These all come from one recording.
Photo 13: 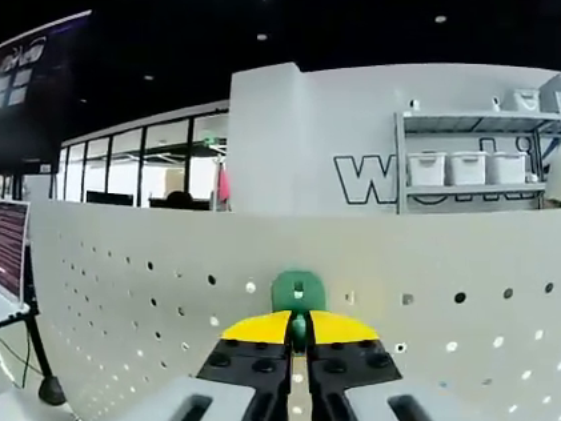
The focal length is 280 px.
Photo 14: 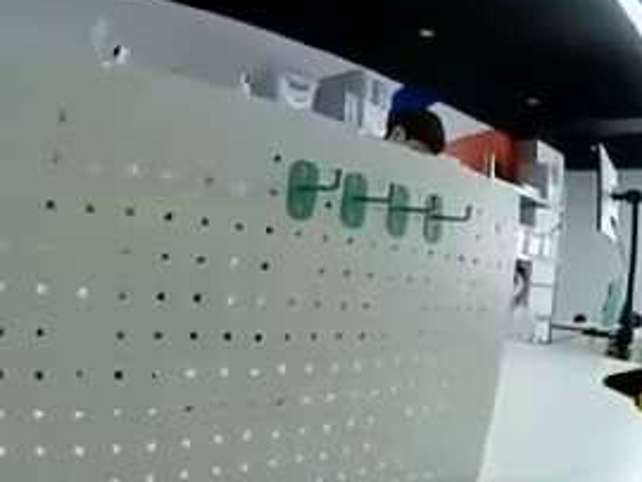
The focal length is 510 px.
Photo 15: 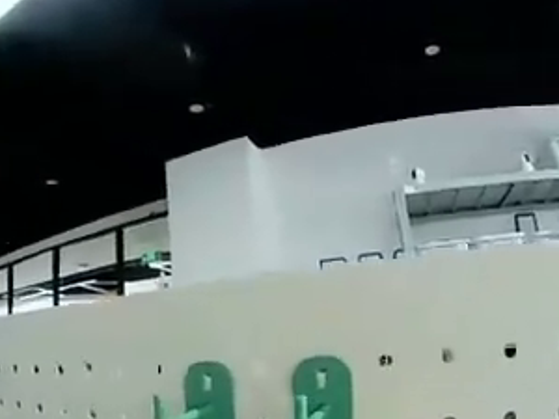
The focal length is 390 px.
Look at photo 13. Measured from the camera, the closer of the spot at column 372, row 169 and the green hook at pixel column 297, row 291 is the green hook at pixel column 297, row 291.
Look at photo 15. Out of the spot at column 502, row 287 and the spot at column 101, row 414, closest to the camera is the spot at column 502, row 287.
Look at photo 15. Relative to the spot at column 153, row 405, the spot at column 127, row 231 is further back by 3.62 metres.
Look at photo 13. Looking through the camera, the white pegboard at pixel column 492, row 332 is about 0.10 metres away.
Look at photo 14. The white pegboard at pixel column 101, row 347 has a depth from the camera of 0.28 metres.
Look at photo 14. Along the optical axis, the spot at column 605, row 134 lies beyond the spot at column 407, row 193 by 4.09 metres.
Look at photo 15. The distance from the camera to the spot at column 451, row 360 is 0.13 metres.
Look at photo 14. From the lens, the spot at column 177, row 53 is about 2.77 metres away.
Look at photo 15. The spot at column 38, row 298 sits 4.03 metres from the camera.
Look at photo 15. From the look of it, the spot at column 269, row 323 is 0.16 metres from the camera.
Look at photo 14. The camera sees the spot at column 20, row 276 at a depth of 0.25 metres.
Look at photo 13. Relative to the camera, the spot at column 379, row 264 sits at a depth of 0.12 metres.
